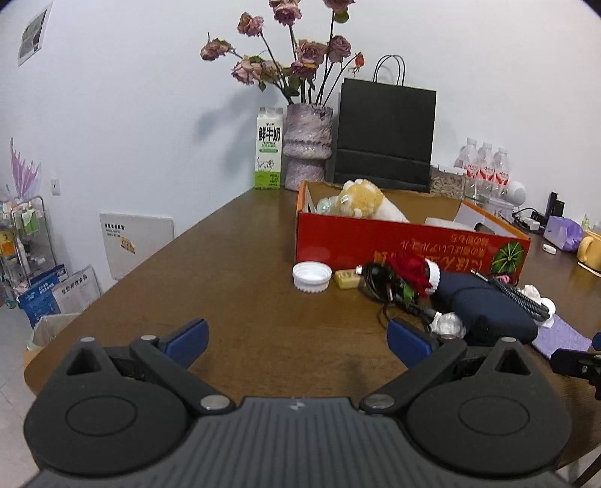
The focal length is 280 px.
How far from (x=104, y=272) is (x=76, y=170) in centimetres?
52.8

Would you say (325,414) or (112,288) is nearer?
(325,414)

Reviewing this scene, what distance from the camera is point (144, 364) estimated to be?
0.075 metres

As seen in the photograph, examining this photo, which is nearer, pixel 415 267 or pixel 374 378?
pixel 374 378

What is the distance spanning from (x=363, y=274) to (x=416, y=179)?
51.0cm

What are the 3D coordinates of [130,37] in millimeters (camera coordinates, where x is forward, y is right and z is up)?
(718, -669, 854)

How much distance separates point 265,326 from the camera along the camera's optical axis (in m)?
0.238

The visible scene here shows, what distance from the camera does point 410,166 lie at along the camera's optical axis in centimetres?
68.1

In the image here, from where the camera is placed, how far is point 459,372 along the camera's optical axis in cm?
8.1

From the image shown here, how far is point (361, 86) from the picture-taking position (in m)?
0.635

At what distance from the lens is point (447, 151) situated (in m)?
0.744

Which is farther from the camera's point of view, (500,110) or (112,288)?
(500,110)

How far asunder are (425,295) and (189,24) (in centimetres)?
107.9

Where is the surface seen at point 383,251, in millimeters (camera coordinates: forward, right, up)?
(309, 97, 0)

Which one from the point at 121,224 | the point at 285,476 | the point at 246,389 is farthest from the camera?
the point at 121,224

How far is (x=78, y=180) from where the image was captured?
39.22 inches

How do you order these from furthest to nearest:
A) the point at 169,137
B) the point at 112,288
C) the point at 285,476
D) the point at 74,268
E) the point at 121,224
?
1. the point at 74,268
2. the point at 121,224
3. the point at 169,137
4. the point at 112,288
5. the point at 285,476

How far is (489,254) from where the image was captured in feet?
0.995

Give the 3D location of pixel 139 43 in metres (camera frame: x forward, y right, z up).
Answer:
(0.730, -0.617, 0.807)

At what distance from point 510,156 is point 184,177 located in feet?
3.712

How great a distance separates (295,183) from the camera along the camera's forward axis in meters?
0.761

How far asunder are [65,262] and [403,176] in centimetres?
172.9

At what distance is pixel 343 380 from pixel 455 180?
69.9 centimetres
